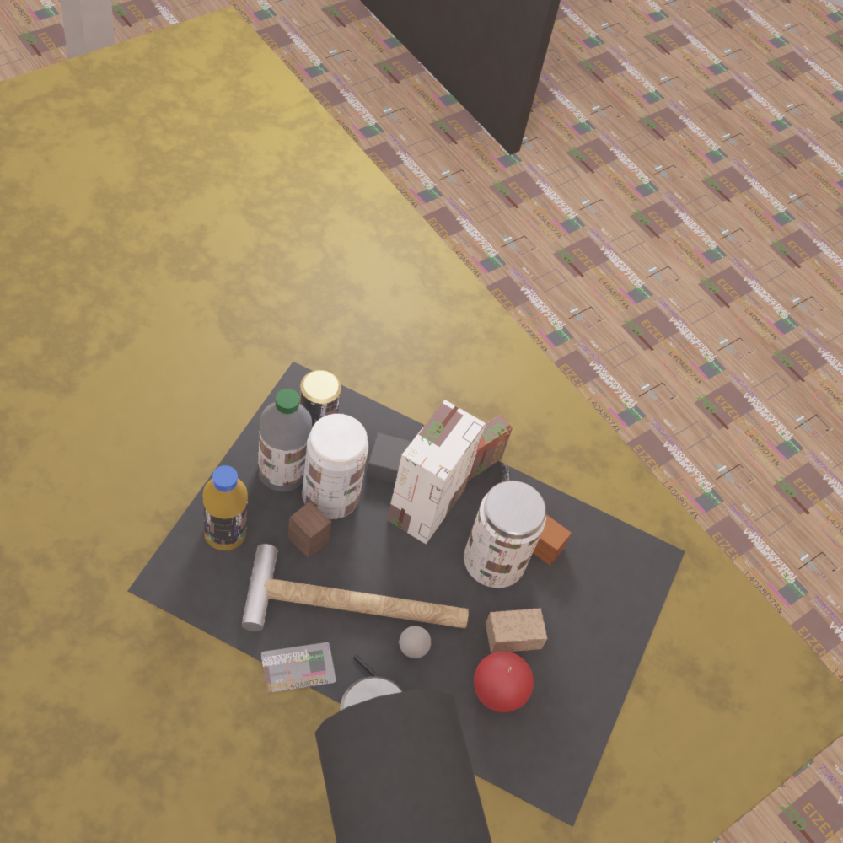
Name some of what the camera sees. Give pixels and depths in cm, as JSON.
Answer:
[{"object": "block", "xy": [386, 457], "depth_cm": 163.4}, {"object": "box", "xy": [516, 630], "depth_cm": 151.4}]

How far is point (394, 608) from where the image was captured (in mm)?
1522

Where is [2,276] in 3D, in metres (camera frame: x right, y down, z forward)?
(-0.615, -0.212, 1.761)

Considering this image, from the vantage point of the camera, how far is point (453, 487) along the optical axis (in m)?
1.560

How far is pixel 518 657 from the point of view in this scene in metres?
1.471

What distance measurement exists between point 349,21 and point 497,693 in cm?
238.8

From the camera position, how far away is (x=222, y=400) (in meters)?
1.692

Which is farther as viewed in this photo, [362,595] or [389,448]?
[389,448]

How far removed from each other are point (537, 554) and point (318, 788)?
429 millimetres

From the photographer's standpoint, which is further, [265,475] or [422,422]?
[422,422]

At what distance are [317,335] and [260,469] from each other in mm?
264

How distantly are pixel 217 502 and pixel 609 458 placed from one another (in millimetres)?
581

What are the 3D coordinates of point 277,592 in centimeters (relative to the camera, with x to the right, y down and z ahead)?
(-18.2, 21.6, 151.4)

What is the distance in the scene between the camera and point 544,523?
1497 millimetres

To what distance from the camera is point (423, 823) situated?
32.17 inches

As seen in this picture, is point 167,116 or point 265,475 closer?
point 265,475

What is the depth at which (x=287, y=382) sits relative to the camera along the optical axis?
1.723 metres

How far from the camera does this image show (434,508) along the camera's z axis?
1529mm
